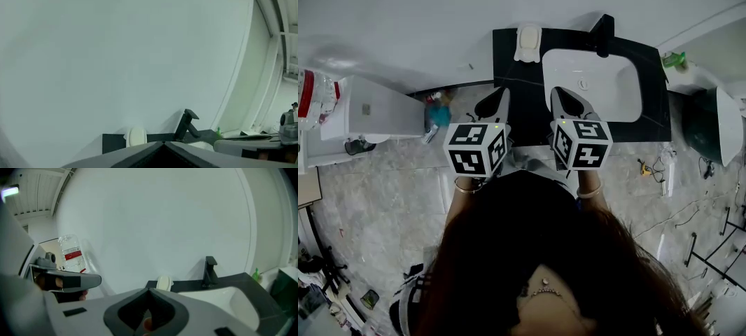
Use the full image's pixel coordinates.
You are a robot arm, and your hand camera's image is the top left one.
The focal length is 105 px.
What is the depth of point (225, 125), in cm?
130.7
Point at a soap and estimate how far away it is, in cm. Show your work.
Location: (138, 136)
Edges: (125, 137), (146, 135)
Span in pixels = √((146 - 125)² + (137 - 135)²) = 21 px
Real span ≈ 8.4 cm
Distance from the camera = focal length × real span / span in pixels = 105 × 8.4 / 21 = 42.0 cm
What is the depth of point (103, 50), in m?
0.315
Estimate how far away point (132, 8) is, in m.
0.304
